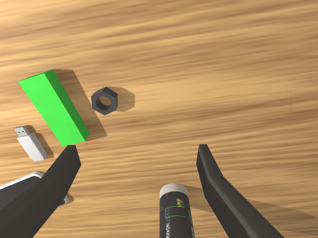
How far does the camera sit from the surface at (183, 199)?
The depth is 25.3 centimetres.
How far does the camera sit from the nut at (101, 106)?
The depth is 20.8 centimetres.
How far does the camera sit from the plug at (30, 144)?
The depth is 23.1 centimetres.
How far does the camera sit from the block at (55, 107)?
The depth is 19.7 centimetres.
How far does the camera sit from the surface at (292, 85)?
The depth is 20.1 centimetres.
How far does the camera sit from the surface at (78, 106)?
The depth is 21.5 centimetres.
